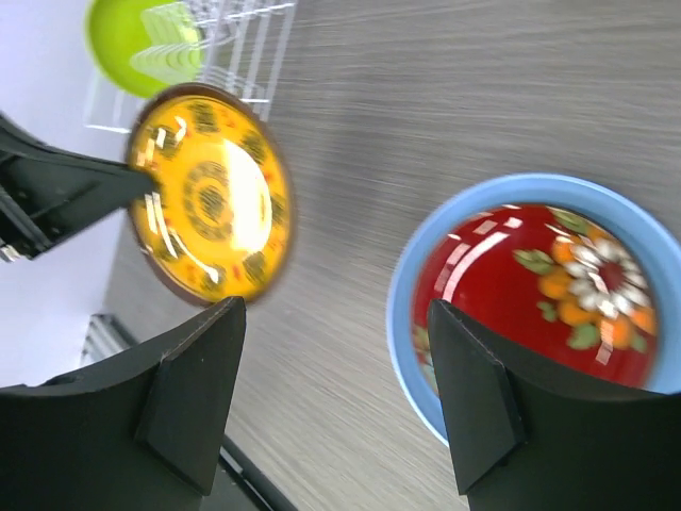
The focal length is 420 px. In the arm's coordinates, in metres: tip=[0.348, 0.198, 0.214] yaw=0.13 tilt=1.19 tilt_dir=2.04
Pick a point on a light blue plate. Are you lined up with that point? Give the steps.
Light blue plate: pixel (651, 244)
Going straight down, the gripper lands at: (508, 320)
Error right in the picture ≈ 0.086 m
Error up in the picture ≈ 0.040 m
Picture right, in the arm's axes = (cos(yaw), sin(yaw)) = (cos(0.13), sin(0.13)) = (0.992, 0.130)
Picture up, in the arm's axes = (-sin(yaw), cos(yaw)) = (-0.130, 0.992)
Move = error right · picture right + error up · picture up = 0.086 · (0.992, 0.130) + 0.040 · (-0.130, 0.992) = (0.080, 0.051) m
Target = tip + move = (0.348, 0.198) + (0.080, 0.051) = (0.428, 0.249) m
Length of the move = √(0.080² + 0.051²) = 0.095 m
Lined up (within 0.02 m)? 0.095 ≥ 0.02, so no
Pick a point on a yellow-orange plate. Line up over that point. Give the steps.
Yellow-orange plate: pixel (214, 229)
Going straight down, the gripper lands at: (508, 320)
Error right in the picture ≈ -0.153 m
Error up in the picture ≈ 0.062 m
Picture right, in the arm's axes = (cos(yaw), sin(yaw)) = (cos(0.13), sin(0.13)) = (0.992, 0.130)
Picture up, in the arm's axes = (-sin(yaw), cos(yaw)) = (-0.130, 0.992)
Move = error right · picture right + error up · picture up = -0.153 · (0.992, 0.130) + 0.062 · (-0.130, 0.992) = (-0.160, 0.042) m
Target = tip + move = (0.348, 0.198) + (-0.160, 0.042) = (0.188, 0.240) m
Length of the move = √((-0.160)² + 0.042²) = 0.165 m
Lined up before moving (within 0.02 m)? 0.165 ≥ 0.02, so no
